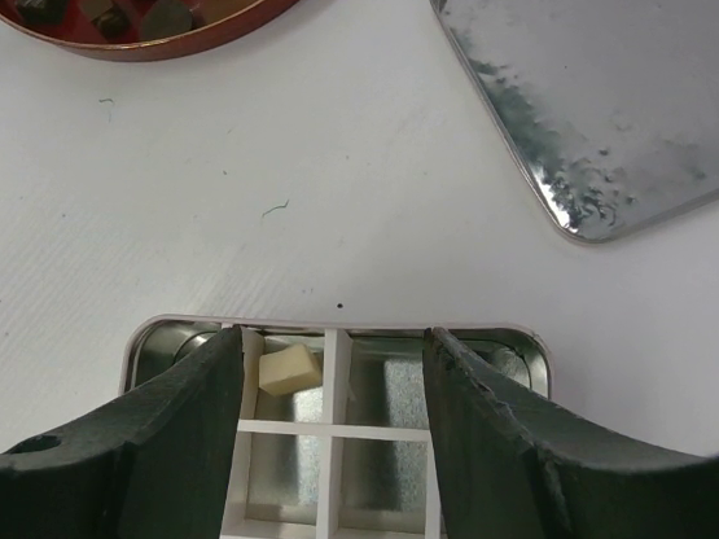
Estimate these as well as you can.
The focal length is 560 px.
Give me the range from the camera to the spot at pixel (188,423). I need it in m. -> 0.093m
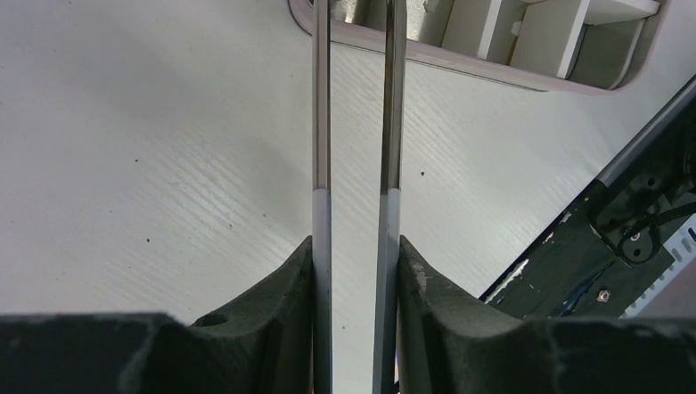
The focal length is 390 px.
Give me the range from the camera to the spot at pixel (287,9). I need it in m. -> 0.204m
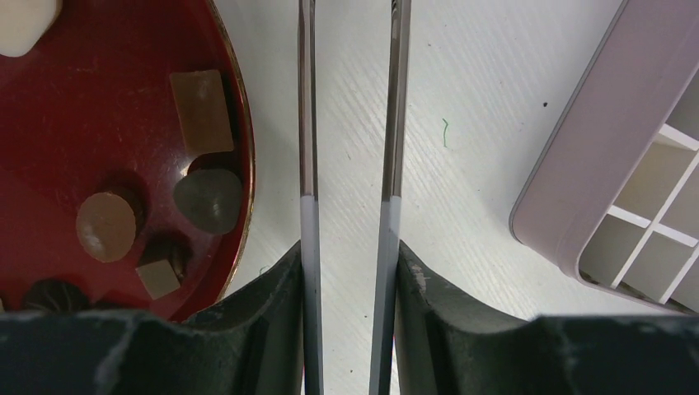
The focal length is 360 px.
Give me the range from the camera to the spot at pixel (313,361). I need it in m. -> 0.115m
